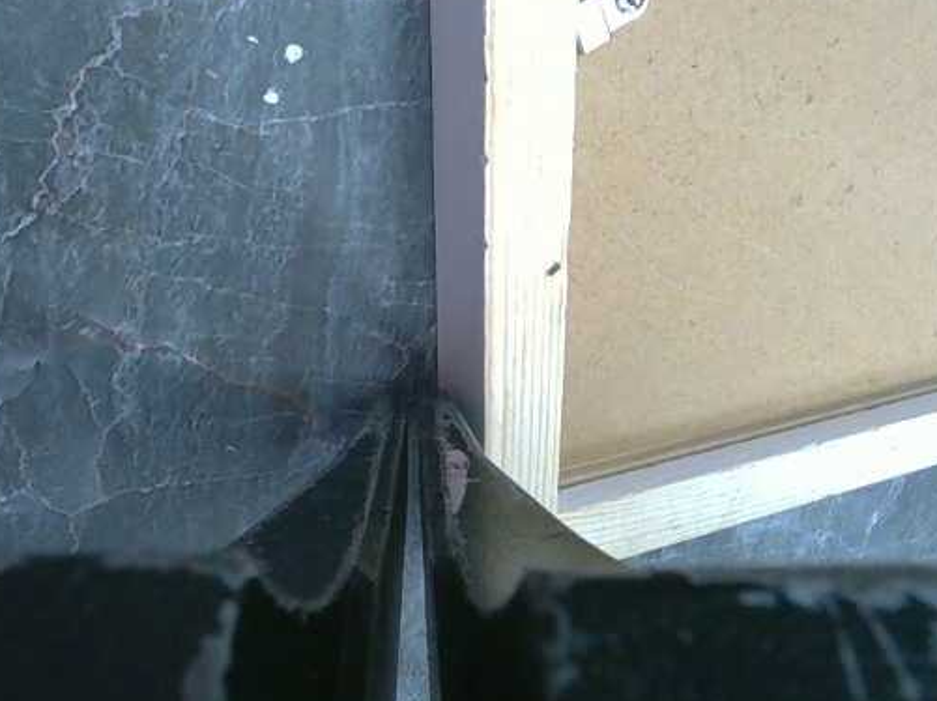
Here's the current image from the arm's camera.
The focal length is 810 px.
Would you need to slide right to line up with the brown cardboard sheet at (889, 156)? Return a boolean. true
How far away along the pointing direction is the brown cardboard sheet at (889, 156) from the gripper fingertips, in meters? I'd say 0.050 m.
